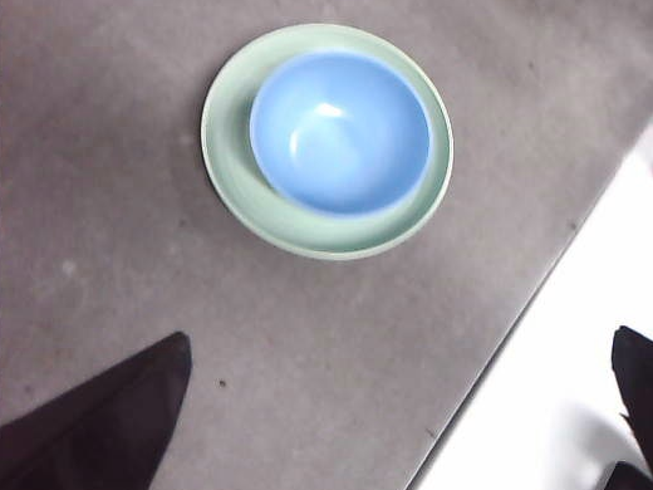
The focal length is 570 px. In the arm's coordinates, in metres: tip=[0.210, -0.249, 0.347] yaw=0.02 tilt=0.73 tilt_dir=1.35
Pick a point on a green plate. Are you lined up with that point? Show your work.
Green plate: at (309, 233)
Spot straight below the gripper: (316, 393)
Error right in the image ≈ -0.013 m
Error up in the image ≈ 0.120 m
Image right, in the arm's axes = (cos(yaw), sin(yaw)) = (cos(0.02), sin(0.02)) = (1.000, 0.020)
Image up, in the arm's axes = (-sin(yaw), cos(yaw)) = (-0.020, 1.000)
Move = error right × image right + error up × image up = -0.013 × (1.000, 0.020) + 0.120 × (-0.020, 1.000) = (-0.015, 0.120) m
New position = tip + move = (0.210, -0.249) + (-0.015, 0.120) = (0.195, -0.129) m
Distance to move = √((-0.015)² + 0.120²) = 0.121 m
Lined up (within 0.02 m)? 0.121 ≥ 0.02, so no
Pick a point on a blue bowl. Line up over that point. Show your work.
Blue bowl: at (339, 131)
Spot straight below the gripper: (316, 393)
Error right in the image ≈ 0.008 m
Error up in the image ≈ 0.214 m
Image right, in the arm's axes = (cos(yaw), sin(yaw)) = (cos(0.02), sin(0.02)) = (1.000, 0.020)
Image up, in the arm's axes = (-sin(yaw), cos(yaw)) = (-0.020, 1.000)
Move = error right × image right + error up × image up = 0.008 × (1.000, 0.020) + 0.214 × (-0.020, 1.000) = (0.004, 0.214) m
New position = tip + move = (0.210, -0.249) + (0.004, 0.214) = (0.214, -0.035) m
Distance to move = √(0.004² + 0.214²) = 0.214 m
Lined up before the move (within 0.02 m)? 0.214 ≥ 0.02, so no
